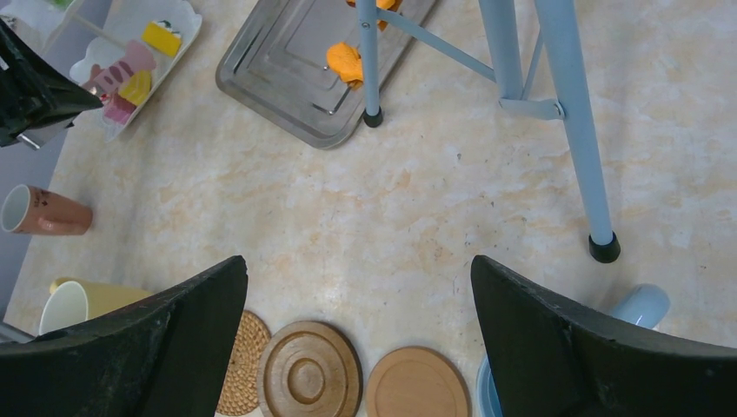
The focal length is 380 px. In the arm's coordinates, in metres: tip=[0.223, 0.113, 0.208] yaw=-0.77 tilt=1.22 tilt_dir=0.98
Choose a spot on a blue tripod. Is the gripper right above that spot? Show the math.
Blue tripod: pixel (569, 109)
Spot straight below the gripper: (462, 300)
Offset right in the image ≈ 0.087 m
Offset up in the image ≈ 0.076 m
Image right, in the arm's axes = (cos(yaw), sin(yaw)) = (cos(-0.77), sin(-0.77)) = (0.718, -0.696)
Image up, in the arm's axes = (-sin(yaw), cos(yaw)) = (0.696, 0.718)
Move = offset right × image right + offset up × image up = 0.087 × (0.718, -0.696) + 0.076 × (0.696, 0.718) = (0.115, -0.006) m
Target = tip + move = (0.223, 0.113) + (0.115, -0.006) = (0.338, 0.107) m
Distance to move = √(0.115² + (-0.006)²) = 0.115 m
Lined up (within 0.02 m)? 0.115 ≥ 0.02, so no
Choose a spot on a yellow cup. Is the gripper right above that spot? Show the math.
Yellow cup: pixel (82, 300)
Spot straight below the gripper: (462, 300)
Offset right in the image ≈ -0.379 m
Offset up in the image ≈ 0.003 m
Image right, in the arm's axes = (cos(yaw), sin(yaw)) = (cos(-0.77), sin(-0.77)) = (0.718, -0.696)
Image up, in the arm's axes = (-sin(yaw), cos(yaw)) = (0.696, 0.718)
Move = offset right × image right + offset up × image up = -0.379 × (0.718, -0.696) + 0.003 × (0.696, 0.718) = (-0.270, 0.266) m
Target = tip + move = (0.223, 0.113) + (-0.270, 0.266) = (-0.047, 0.379) m
Distance to move = √((-0.270)² + 0.266²) = 0.379 m
Lined up (within 0.02 m)? 0.379 ≥ 0.02, so no
